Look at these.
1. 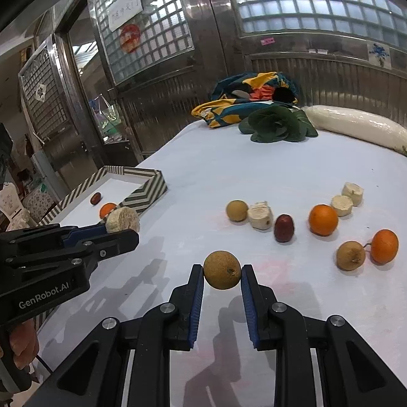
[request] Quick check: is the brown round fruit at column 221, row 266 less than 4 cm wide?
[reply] yep
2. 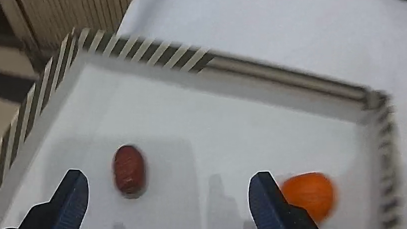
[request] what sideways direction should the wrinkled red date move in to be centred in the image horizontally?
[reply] right
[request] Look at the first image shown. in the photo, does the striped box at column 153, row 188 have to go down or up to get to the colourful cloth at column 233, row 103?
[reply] up
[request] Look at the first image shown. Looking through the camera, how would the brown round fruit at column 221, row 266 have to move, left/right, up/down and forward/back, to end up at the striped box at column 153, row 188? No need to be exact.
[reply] 10 cm to the left, 8 cm up and 17 cm forward
